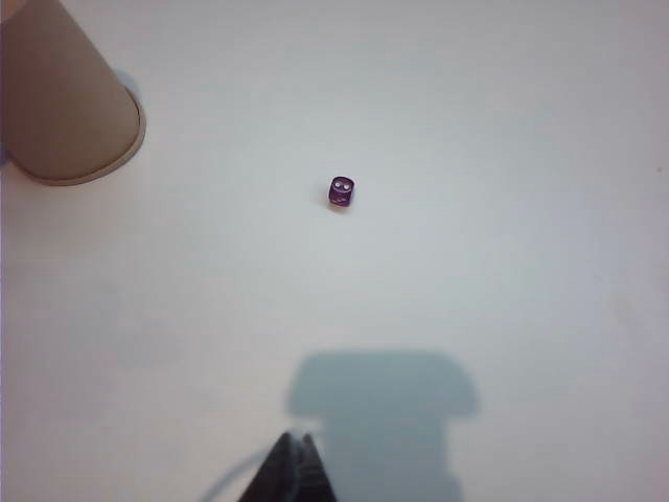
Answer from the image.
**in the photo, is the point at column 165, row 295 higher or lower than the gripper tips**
higher

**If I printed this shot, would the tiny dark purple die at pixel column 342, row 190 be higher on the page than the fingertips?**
yes

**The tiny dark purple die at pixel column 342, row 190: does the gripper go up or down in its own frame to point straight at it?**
down

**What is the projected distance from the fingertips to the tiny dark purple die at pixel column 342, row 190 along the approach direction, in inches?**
approx. 6.7 inches

